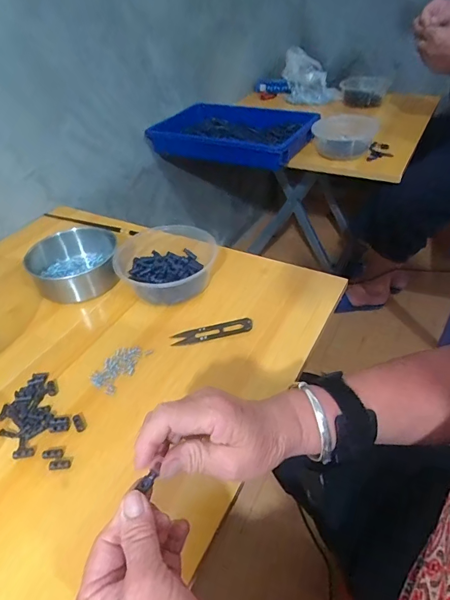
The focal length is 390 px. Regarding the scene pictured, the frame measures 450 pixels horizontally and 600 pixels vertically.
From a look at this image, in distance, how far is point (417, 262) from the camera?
2.904ft

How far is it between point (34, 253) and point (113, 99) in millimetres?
401

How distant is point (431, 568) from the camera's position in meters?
0.223

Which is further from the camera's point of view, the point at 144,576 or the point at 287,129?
the point at 287,129

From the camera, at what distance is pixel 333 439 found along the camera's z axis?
0.294 m

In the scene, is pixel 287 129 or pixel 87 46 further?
pixel 287 129

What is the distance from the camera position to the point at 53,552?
0.318 m

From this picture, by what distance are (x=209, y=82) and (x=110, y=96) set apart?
0.406 meters

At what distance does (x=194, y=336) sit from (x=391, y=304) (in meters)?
0.783

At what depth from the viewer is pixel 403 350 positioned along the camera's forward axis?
106.6 centimetres

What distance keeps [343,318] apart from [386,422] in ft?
2.719

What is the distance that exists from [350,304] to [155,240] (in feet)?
2.275

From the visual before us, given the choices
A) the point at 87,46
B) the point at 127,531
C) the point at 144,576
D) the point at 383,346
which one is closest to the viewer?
the point at 144,576

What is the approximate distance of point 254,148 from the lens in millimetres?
753

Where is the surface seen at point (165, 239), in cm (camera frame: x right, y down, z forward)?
(-9.3, -9.5, 60.8)

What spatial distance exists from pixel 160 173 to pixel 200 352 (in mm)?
618

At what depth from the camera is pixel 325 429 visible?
291 millimetres

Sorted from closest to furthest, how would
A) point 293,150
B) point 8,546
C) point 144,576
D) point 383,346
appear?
point 144,576, point 8,546, point 293,150, point 383,346

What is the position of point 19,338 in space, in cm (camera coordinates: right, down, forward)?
(-26.7, 5.1, 50.5)

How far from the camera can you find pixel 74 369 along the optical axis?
45.2cm

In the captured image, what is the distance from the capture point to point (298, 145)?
0.771 meters

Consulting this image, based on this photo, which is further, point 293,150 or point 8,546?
point 293,150

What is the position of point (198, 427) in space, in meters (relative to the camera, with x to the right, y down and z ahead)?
(-0.018, 0.084, 0.256)
